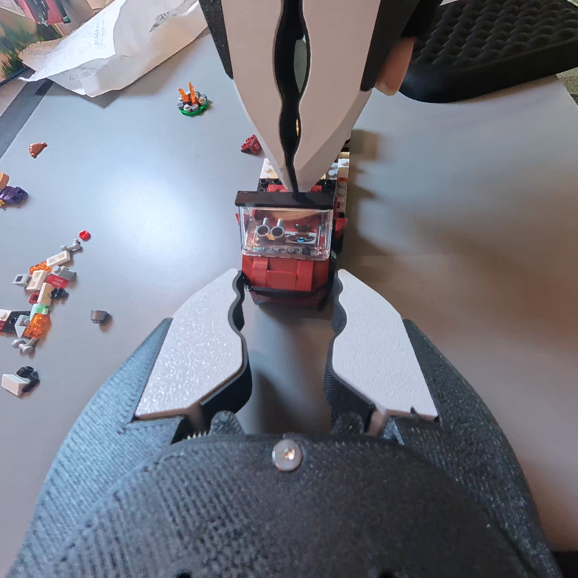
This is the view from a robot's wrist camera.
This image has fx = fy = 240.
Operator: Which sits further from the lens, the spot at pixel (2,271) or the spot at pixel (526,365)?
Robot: the spot at pixel (2,271)
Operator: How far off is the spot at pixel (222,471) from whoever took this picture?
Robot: 4.7 centimeters
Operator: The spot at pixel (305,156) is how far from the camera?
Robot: 11.5 centimeters
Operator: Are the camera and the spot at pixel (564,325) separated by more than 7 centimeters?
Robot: yes
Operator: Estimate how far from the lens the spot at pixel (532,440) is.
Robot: 11.6 centimeters
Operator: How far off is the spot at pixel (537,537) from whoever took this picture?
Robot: 4.3 centimeters
